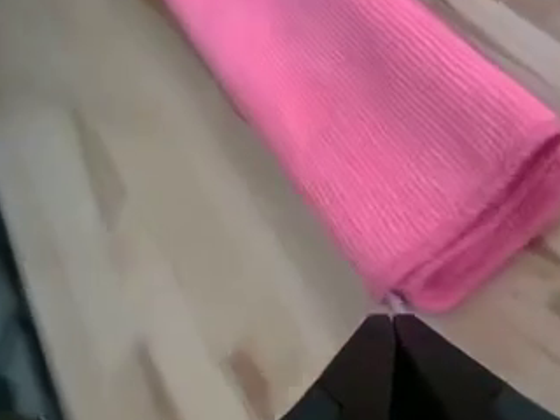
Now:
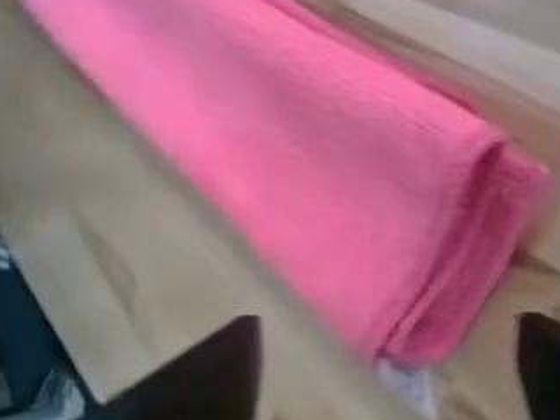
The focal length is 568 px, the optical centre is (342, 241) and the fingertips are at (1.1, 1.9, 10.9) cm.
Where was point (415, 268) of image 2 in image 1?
[453, 221]
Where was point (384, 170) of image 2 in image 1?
[449, 132]
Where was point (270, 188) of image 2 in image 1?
[326, 128]
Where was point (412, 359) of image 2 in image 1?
[419, 305]
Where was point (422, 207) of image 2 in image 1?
[478, 170]
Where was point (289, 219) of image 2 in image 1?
[335, 164]
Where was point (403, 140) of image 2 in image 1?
[479, 109]
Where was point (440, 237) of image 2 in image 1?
[487, 199]
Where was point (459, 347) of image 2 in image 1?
[458, 308]
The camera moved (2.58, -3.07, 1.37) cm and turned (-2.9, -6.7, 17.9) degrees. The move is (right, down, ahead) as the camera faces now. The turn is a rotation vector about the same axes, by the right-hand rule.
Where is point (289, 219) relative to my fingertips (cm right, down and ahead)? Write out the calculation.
In image 1: (335, 164)
Lens distortion: small
With the camera's turn undone = (335, 164) rotated by (2.9, 6.7, -17.9) degrees = (373, 130)
Disparity in y = 130 - 219 = -89 px
Pixels from centre = 130 - 241 = -111 px
Depth = (focal length * move down - pixels from centre * move ahead) / disparity = (568 * (-3.07) - (-111) * 1.37) / (-89) = (-1743.76 - (-152.07)) / (-89) = -1591.69 / (-89) = 17.9 cm
Right of the camera = (x - centre x) * depth / focal length = (289 - 342) * 17.9 / 568 = -1.7 cm
Down from the camera = (y - centre y) * depth / focal length = (219 - 241) * 17.9 / 568 = -0.7 cm
Offset = (right, down, depth) - fingertips = (-1.7, -0.7, 17.9) - (1.1, 1.9, 10.9) = (-2.8, -2.6, 7.0) cm
Is that point where the fingertips would close? no
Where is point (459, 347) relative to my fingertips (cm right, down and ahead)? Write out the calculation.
In image 1: (458, 308)
Lens distortion: small
With the camera's turn undone = (458, 308) rotated by (2.9, 6.7, -17.9) degrees = (539, 231)
Disparity in y = 231 - 347 = -116 px
Pixels from centre = 231 - 241 = -10 px
Depth = (focal length * move down - pixels from centre * move ahead) / disparity = (568 * (-3.07) - (-10) * 1.37) / (-116) = (-1743.76 - (-13.7)) / (-116) = -1730.06 / (-116) = 14.9 cm
Right of the camera = (x - centre x) * depth / focal length = (459 - 342) * 14.9 / 568 = 3.1 cm
Down from the camera = (y - centre y) * depth / focal length = (347 - 241) * 14.9 / 568 = 2.8 cm
Offset = (right, down, depth) - fingertips = (3.1, 2.8, 14.9) - (1.1, 1.9, 10.9) = (2.0, 0.9, 4.0) cm
Is that point where the fingertips would close? no
